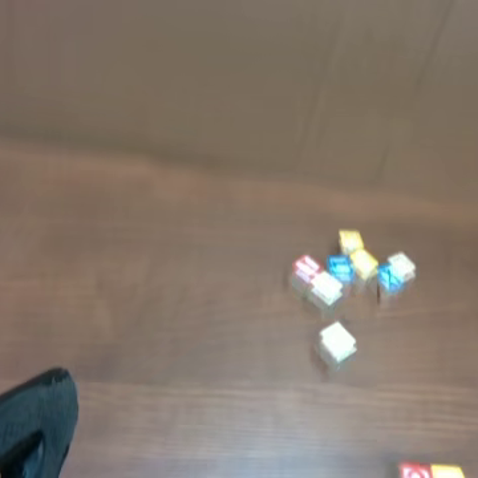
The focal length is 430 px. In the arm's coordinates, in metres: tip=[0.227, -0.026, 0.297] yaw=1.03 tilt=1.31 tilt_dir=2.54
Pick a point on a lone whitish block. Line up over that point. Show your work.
Lone whitish block: pixel (335, 344)
Where the gripper would land: below the image
Gap right in the image ≈ 0.114 m
Gap up in the image ≈ 0.219 m
Image right, in the arm's axes = (cos(yaw), sin(yaw)) = (cos(1.03), sin(1.03)) = (0.515, 0.857)
Image up, in the arm's axes = (-sin(yaw), cos(yaw)) = (-0.857, 0.515)
Move = gap right × image right + gap up × image up = 0.114 × (0.515, 0.857) + 0.219 × (-0.857, 0.515) = (-0.129, 0.210) m
Goal = tip + move = (0.227, -0.026) + (-0.129, 0.210) = (0.098, 0.184) m
Length of the move = √((-0.129)² + 0.210²) = 0.246 m
Already lined up (within 0.02 m)? 0.246 ≥ 0.02, so no
